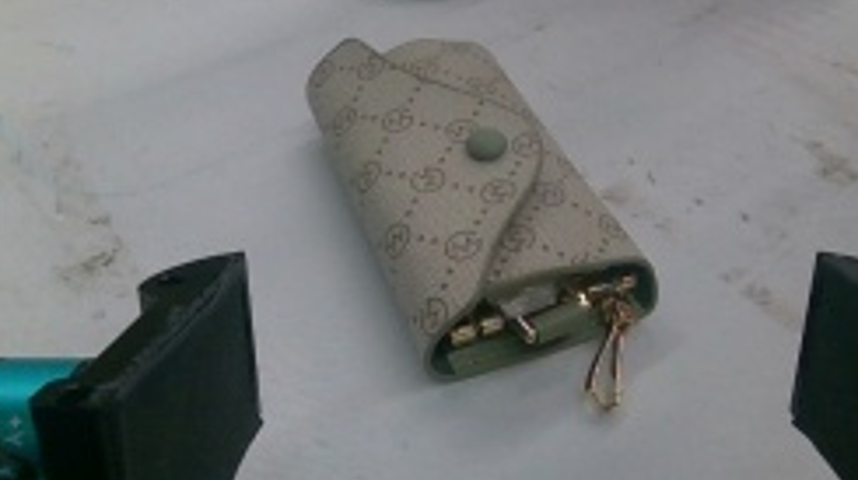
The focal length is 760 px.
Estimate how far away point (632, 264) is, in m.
0.187
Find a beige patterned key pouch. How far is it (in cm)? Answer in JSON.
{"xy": [516, 271], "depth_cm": 17.5}
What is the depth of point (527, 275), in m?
0.175
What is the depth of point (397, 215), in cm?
18.6
